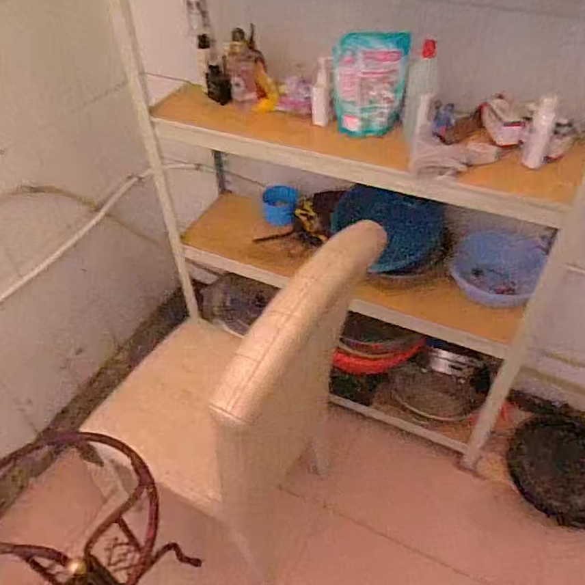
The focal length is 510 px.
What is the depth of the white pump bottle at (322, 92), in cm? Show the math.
Endpoints: (321, 57), (321, 126)
Physical span ≈ 15.0 cm
Span in the image = 126 − 57 = 69 px
Depth = focal length × physical span ÷ span in the image = 510 × 15.0 ÷ 69 = 110.9 cm
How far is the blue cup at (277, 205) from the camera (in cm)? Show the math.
Endpoints: (279, 184), (279, 227)
Physical span ≈ 12.6 cm
Span in the image = 227 − 184 = 43 px
Depth = focal length × physical span ÷ span in the image = 510 × 12.6 ÷ 43 = 149.4 cm
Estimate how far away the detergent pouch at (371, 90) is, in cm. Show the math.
Endpoints: (371, 31), (371, 136)
Physical span ≈ 21.6 cm
Span in the image = 136 − 31 = 105 px
Depth = focal length × physical span ÷ span in the image = 510 × 21.6 ÷ 105 = 104.9 cm
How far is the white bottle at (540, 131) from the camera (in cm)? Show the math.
Endpoints: (551, 94), (530, 169)
Physical span ≈ 14.8 cm
Span in the image = √((551 − 530)² + (169 − 94)²) = 78 px
Depth = focal length × physical span ÷ span in the image = 510 × 14.8 ÷ 78 = 96.8 cm
